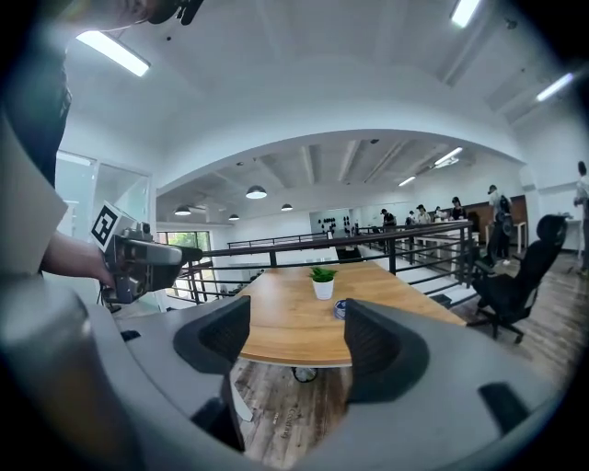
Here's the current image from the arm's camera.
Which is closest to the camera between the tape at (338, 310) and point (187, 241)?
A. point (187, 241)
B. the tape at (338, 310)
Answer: B
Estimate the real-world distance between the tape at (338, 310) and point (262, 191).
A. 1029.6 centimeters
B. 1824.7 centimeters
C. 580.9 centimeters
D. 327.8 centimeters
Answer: D
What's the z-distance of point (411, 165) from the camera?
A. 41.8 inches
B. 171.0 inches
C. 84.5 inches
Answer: B
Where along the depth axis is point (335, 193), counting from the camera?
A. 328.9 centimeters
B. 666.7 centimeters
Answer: B
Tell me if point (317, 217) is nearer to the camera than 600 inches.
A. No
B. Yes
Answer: B
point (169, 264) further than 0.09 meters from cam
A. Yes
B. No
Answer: A
